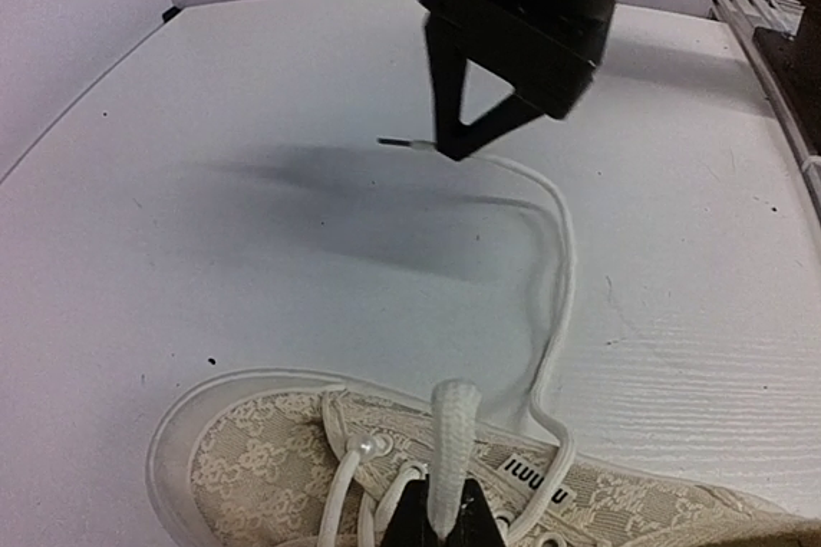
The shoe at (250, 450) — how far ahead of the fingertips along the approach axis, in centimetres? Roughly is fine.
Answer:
4 centimetres.
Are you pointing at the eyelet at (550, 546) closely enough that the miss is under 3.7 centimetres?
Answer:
No.
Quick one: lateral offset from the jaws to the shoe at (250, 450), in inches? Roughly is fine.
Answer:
3 inches to the left.
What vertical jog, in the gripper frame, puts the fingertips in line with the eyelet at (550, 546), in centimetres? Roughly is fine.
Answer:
4 centimetres down.
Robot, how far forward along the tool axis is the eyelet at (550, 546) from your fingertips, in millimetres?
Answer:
7 millimetres.
